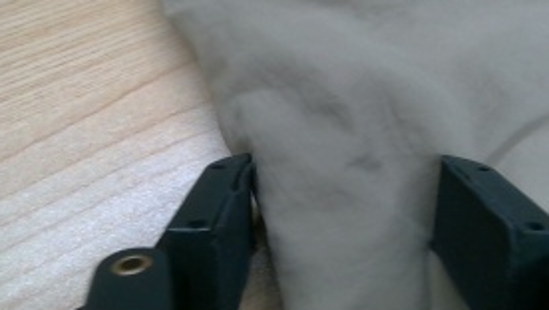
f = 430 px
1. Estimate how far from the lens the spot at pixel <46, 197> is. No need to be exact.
Roughly 11 centimetres.
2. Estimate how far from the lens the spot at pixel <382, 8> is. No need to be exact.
Roughly 12 centimetres.
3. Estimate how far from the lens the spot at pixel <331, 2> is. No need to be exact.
Roughly 12 centimetres.
